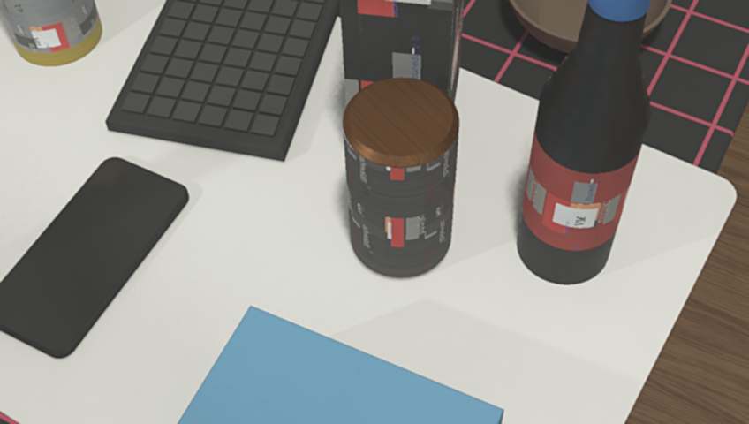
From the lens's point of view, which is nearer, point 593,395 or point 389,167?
point 389,167

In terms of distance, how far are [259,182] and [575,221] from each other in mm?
225

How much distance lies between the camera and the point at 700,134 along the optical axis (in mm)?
733

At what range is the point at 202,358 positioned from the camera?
0.638m

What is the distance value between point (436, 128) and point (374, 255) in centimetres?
10.7

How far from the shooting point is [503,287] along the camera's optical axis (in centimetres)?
66.3

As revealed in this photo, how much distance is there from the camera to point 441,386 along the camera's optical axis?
54.9 cm

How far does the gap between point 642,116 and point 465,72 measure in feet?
0.777

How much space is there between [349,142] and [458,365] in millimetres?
154

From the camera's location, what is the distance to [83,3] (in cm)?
76.0

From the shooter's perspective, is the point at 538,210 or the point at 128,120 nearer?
the point at 538,210

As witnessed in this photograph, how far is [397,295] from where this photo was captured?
66.1 centimetres

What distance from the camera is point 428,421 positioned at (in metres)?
0.538

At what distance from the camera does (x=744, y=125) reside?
1.834 meters

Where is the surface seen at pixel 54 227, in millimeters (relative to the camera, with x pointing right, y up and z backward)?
(-209, -10, -687)

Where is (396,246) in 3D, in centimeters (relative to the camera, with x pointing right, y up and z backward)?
(1.3, -2.1, -63.5)

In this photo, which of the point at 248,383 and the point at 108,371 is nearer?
the point at 248,383
